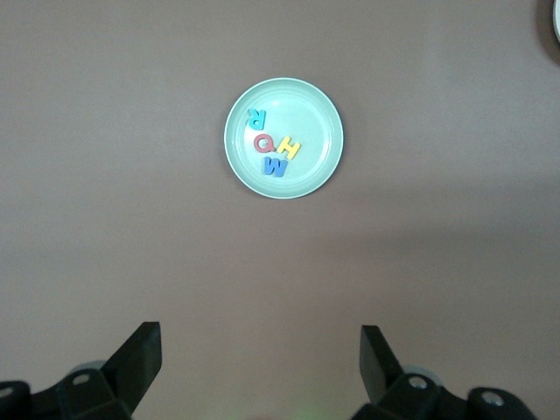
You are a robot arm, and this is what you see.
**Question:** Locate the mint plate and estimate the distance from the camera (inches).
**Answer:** x=315, y=104, 22.5 in

